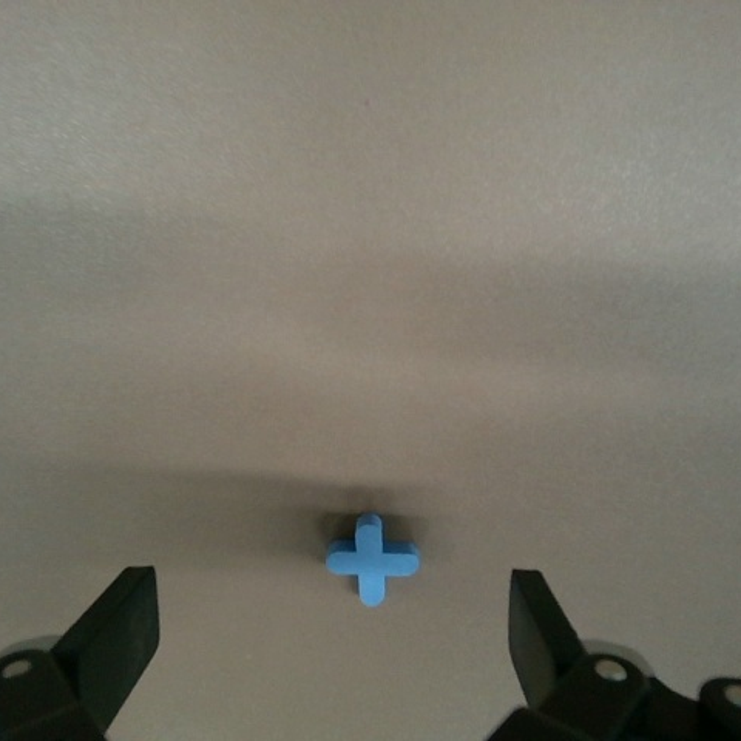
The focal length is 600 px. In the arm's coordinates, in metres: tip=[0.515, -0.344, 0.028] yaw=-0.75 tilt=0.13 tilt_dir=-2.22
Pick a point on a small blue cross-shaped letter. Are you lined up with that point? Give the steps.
Small blue cross-shaped letter: at (369, 559)
Going straight down, the gripper lands at: (337, 552)
Error right in the picture ≈ 0.011 m
Error up in the picture ≈ -0.002 m
Picture right, in the arm's axes = (cos(yaw), sin(yaw)) = (cos(-0.75), sin(-0.75)) = (0.732, -0.682)
Picture up, in the arm's axes = (-sin(yaw), cos(yaw)) = (0.682, 0.732)
Move = error right × picture right + error up × picture up = 0.011 × (0.732, -0.682) + (-0.002) × (0.682, 0.732) = (0.007, -0.009) m
New position = tip + move = (0.515, -0.344) + (0.007, -0.009) = (0.522, -0.353) m
Length of the move = √(0.007² + (-0.009)²) = 0.011 m
Lined up (within 0.02 m)? 0.011 < 0.02, so yes
